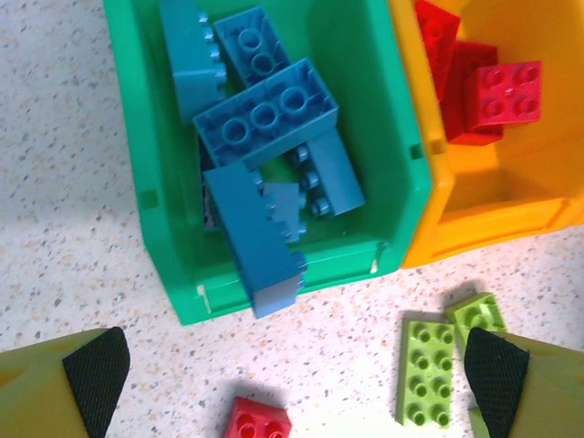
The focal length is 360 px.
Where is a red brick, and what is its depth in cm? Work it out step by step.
Location: (258, 422)
Opposite edges: (229, 417), (288, 417)
Span in the image = 288 - 229 = 59 px
Real span: about 3.2 cm
Depth = focal length * real span / span in the image = 360 * 3.2 / 59 = 19.5 cm
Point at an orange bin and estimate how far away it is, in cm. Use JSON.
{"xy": [493, 219], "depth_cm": 19.9}
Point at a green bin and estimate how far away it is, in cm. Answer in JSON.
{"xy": [392, 137], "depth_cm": 16.0}
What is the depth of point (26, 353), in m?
0.075
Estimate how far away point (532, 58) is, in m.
0.214
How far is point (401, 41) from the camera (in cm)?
16.0
